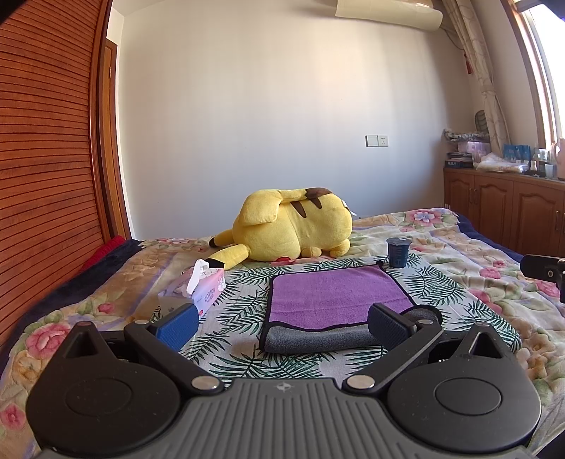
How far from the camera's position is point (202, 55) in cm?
146.4

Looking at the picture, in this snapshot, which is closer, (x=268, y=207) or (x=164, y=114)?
(x=268, y=207)

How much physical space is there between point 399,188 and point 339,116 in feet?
2.213

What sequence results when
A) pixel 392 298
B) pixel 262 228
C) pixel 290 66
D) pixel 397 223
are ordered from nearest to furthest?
pixel 392 298, pixel 262 228, pixel 397 223, pixel 290 66

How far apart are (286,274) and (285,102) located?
1.409 m

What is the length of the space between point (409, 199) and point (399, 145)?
0.408 meters

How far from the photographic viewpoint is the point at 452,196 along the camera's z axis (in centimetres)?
169.7

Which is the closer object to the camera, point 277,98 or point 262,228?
point 262,228

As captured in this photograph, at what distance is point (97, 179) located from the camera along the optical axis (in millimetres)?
771

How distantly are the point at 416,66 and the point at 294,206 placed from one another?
5.702 feet

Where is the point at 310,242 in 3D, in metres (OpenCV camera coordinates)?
(0.077, -0.007, 0.816)

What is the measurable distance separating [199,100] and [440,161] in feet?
6.079

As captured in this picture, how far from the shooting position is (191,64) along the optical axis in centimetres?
148.0

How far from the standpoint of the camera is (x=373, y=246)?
85.7 centimetres

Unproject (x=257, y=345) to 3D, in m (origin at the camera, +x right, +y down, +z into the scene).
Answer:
(-0.044, 0.159, 0.397)

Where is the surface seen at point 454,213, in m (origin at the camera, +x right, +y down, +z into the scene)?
(0.786, -0.145, 1.039)

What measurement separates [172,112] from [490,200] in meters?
2.214

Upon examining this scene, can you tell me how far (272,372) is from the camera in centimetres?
33.4

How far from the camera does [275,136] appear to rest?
1.674 meters

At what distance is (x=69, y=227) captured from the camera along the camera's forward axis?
627mm

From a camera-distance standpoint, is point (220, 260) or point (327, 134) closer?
point (220, 260)

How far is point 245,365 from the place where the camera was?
0.352 meters

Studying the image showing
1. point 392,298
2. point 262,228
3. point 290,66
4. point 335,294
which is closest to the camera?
point 392,298
